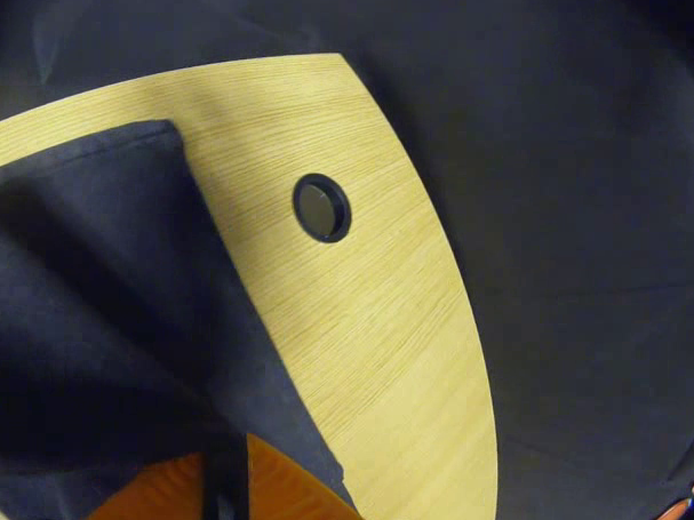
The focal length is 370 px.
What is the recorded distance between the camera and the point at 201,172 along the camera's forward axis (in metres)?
0.239

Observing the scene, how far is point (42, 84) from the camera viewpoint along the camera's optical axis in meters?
0.406

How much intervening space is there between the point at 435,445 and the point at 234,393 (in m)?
0.294

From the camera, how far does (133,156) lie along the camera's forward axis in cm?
19.8

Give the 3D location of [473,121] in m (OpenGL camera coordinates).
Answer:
(0.142, 0.159, -0.343)

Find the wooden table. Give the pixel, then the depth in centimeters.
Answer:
(391, 322), 34.9 centimeters

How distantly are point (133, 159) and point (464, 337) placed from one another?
42.0cm

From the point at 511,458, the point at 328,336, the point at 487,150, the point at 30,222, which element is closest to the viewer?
the point at 30,222

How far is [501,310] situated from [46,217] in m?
0.470

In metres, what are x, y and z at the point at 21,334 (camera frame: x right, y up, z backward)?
(-0.159, -0.041, -0.125)

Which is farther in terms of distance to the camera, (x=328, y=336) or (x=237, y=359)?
(x=328, y=336)

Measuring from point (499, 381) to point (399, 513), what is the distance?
0.246 metres

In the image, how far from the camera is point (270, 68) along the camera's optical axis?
1.025ft

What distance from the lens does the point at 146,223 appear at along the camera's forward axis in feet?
0.652

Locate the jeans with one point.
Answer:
(23,322)

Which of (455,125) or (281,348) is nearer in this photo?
(281,348)

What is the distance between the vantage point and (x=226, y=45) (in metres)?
0.410

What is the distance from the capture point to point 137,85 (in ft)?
0.706

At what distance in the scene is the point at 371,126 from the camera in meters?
0.389
